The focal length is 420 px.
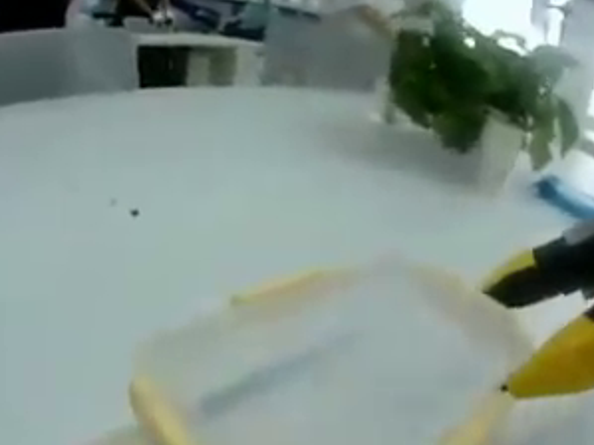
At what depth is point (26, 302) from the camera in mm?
249

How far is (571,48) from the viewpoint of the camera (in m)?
3.64

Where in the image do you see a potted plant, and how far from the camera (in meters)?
(467, 74), 0.575 meters

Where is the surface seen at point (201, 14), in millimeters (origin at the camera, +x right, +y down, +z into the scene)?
(-901, -2023, 3654)

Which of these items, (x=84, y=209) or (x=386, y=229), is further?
(x=386, y=229)

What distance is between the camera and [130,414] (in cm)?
19.2

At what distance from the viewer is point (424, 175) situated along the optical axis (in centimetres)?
63.3

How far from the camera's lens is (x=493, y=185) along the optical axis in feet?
2.08

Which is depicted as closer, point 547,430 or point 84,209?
point 547,430

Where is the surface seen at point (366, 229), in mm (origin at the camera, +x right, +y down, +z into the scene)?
(71, 7, 428)

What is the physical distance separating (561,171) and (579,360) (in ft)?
3.29

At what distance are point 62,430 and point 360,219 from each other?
35.2 centimetres

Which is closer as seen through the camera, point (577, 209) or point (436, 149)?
point (577, 209)

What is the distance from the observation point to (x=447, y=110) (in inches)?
24.74

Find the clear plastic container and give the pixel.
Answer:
(318, 382)

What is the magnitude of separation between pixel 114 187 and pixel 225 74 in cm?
249.2

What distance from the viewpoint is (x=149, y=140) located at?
58.9 centimetres

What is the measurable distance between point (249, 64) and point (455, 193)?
2.29m

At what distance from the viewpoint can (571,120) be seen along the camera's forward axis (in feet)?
2.08
